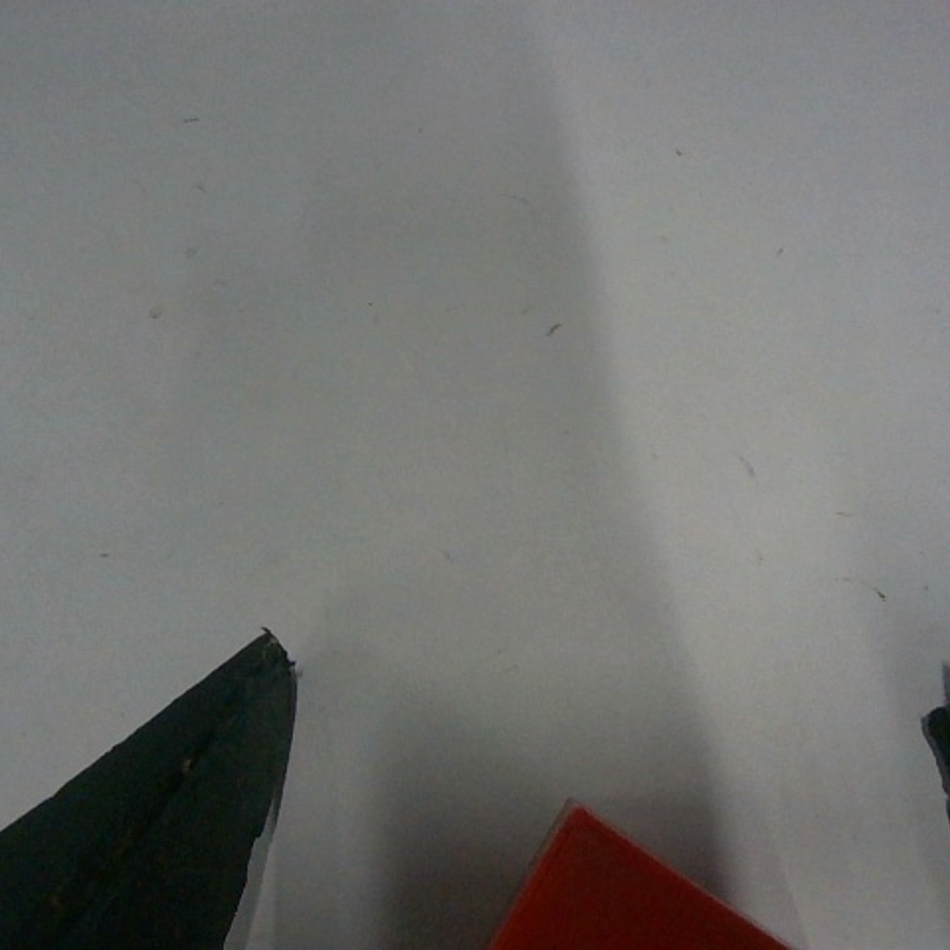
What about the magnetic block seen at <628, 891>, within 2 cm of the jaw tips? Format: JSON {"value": false}
